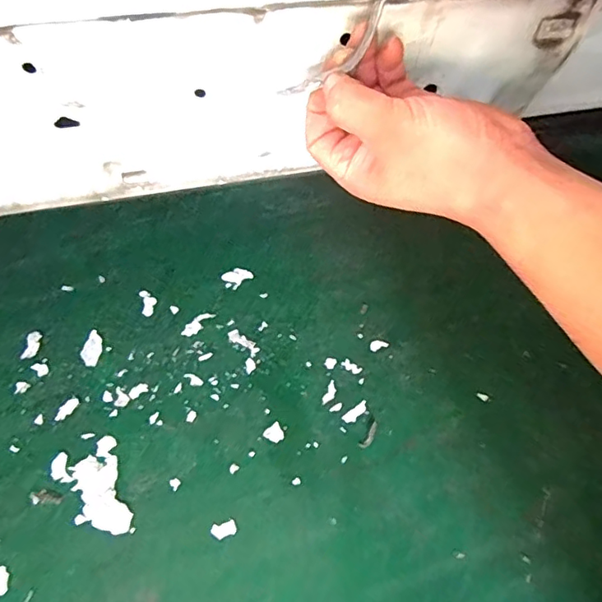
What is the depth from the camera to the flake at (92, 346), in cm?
76.8
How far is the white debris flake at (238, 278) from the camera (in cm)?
83.3
